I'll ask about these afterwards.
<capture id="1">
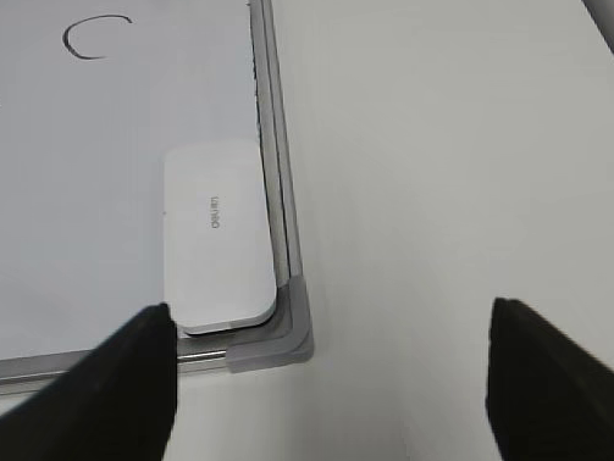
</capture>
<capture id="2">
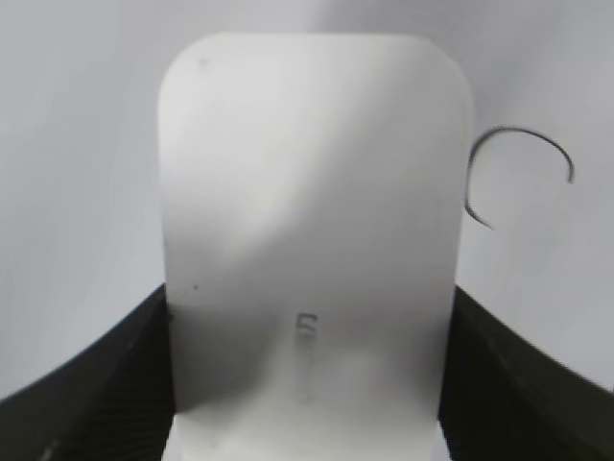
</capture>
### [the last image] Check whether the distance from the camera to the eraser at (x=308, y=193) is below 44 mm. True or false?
False

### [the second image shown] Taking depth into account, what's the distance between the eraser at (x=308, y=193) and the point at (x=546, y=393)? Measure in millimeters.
Approximately 52 mm

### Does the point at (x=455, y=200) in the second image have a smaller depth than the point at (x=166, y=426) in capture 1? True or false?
True

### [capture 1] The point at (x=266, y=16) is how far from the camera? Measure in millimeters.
Approximately 523 mm

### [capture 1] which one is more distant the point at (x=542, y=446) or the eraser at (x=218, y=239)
The eraser at (x=218, y=239)

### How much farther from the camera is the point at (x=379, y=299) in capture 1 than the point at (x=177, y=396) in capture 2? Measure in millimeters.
258 mm

